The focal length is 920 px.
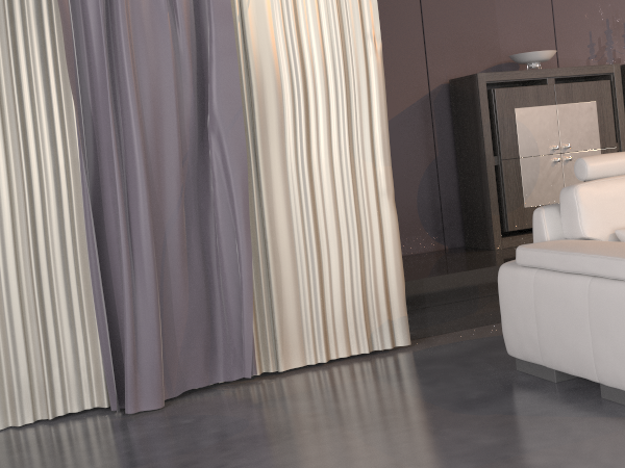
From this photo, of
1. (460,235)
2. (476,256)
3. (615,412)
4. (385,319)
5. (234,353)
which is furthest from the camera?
(460,235)

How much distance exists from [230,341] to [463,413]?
1.20 m

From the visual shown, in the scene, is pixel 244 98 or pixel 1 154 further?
pixel 244 98

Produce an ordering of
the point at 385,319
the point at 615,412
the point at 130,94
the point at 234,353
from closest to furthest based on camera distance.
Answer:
1. the point at 615,412
2. the point at 130,94
3. the point at 234,353
4. the point at 385,319

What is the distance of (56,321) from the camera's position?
3.97 meters

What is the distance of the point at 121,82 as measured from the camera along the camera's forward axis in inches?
151

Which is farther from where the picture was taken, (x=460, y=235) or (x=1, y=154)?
(x=460, y=235)

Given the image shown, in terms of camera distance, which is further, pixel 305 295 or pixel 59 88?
pixel 305 295

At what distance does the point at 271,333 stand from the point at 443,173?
2033 millimetres

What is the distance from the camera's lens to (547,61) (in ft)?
19.9

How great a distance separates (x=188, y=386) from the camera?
410 cm

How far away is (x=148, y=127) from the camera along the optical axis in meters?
3.87

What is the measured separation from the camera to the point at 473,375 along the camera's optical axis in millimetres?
3837

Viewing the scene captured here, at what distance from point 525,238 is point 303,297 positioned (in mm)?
1870

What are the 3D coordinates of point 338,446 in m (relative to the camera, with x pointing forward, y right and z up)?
(3.14, 0.09, -0.71)

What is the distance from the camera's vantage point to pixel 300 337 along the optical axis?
4.32m

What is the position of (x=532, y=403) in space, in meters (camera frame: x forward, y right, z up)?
(3.35, 0.80, -0.62)

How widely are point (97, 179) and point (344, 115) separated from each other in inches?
46.1

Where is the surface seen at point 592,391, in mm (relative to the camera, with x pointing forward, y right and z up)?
(3401, 1038, -586)

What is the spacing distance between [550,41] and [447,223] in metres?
1.46

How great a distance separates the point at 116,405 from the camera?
3.94m

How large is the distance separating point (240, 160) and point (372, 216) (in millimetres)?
753

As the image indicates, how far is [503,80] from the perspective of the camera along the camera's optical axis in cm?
552
